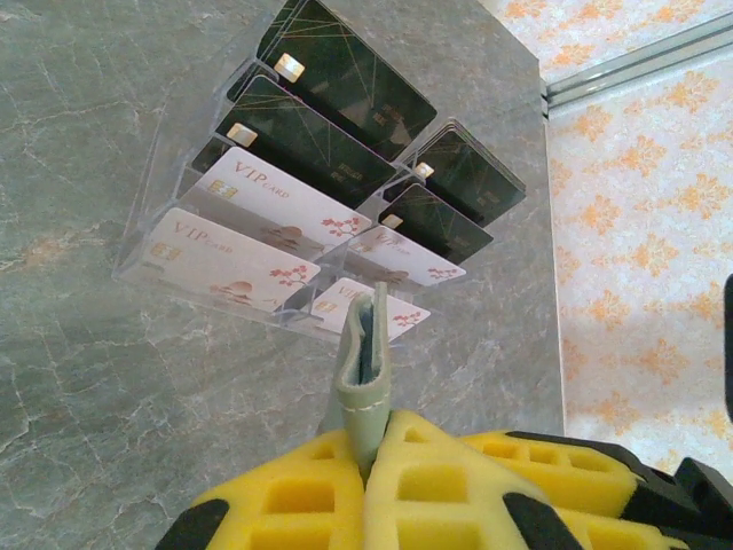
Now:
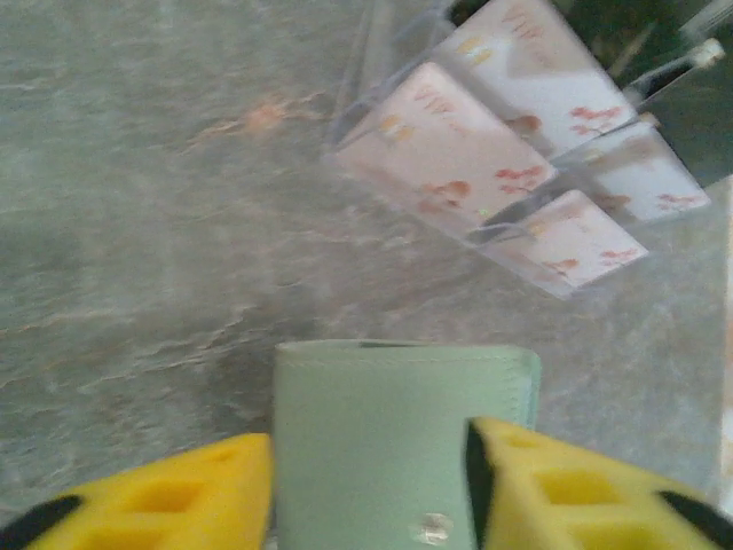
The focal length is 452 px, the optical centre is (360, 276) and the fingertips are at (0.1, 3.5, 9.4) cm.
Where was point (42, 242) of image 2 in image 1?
out of view
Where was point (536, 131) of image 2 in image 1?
[301, 236]
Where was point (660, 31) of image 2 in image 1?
[371, 165]
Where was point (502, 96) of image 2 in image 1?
[262, 215]
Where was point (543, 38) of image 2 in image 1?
[272, 180]
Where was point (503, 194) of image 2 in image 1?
[284, 286]
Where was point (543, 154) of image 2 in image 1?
[308, 253]
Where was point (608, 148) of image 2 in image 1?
[368, 242]
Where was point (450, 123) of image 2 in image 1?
[212, 244]
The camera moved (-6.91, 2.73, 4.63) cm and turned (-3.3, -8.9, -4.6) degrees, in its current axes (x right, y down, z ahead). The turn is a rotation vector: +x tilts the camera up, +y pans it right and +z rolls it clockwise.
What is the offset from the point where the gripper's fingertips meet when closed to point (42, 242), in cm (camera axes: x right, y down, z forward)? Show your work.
In image 1: out of view, so can't triangulate
Estimated depth ~ 12.9 cm
Right of the camera = (x - centre x) * depth / focal length = (42 - 360) * 12.9 / 452 = -9.1 cm
Down from the camera = (y - centre y) * depth / focal length = (242 - 276) * 12.9 / 452 = -1.0 cm
Offset = (right, down, depth) - fingertips = (-9.1, -1.0, 12.9) - (0.1, 3.5, 9.4) = (-9.2, -4.5, 3.5) cm
Is that point where the fingertips would close? no
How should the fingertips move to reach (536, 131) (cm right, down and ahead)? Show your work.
In image 1: (301, 236)
Lens distortion: small
With the camera's turn undone = (301, 236) rotated by (3.3, 8.9, 4.6) degrees = (376, 208)
Disparity in x = 376 - 536 = -160 px
Pixels from centre = 376 - 360 = 16 px
Depth = (focal length * move right - pixels from centre * move ahead) / disparity = (452 * (-6.91) - 16 * 4.63) / (-160) = (-3123.32 - 74.08) / (-160) = -3197.4 / (-160) = 20.0 cm
Right of the camera = (x - centre x) * depth / focal length = (536 - 360) * 20.0 / 452 = 7.8 cm
Down from the camera = (y - centre y) * depth / focal length = (131 - 276) * 20.0 / 452 = -6.4 cm
Offset = (right, down, depth) - fingertips = (7.8, -6.4, 20.0) - (0.1, 3.5, 9.4) = (7.7, -9.9, 10.6) cm
Is that point where the fingertips would close? no
